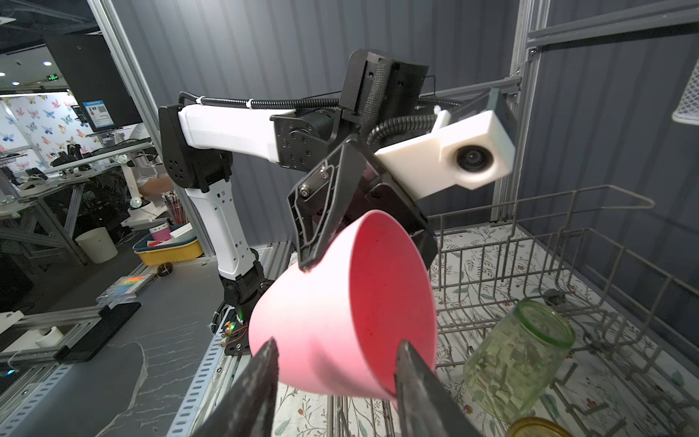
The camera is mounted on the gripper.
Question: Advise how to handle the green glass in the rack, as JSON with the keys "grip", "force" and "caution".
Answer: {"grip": "close the fingers around its sides", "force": "gentle", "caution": "it may be breakable, so lift it clear of the wires without knocking it"}

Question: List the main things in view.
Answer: Robot arm, cup, dish rack, glass, yellow basin

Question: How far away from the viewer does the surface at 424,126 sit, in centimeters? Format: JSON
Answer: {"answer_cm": 18.3}

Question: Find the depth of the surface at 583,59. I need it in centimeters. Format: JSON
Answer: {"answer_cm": 51.0}

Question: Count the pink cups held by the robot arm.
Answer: One

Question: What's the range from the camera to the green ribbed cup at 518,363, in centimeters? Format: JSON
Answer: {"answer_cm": 29.3}

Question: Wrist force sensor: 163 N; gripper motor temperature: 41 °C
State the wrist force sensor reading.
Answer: 163 N

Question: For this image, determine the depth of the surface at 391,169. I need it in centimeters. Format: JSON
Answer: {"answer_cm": 19.1}

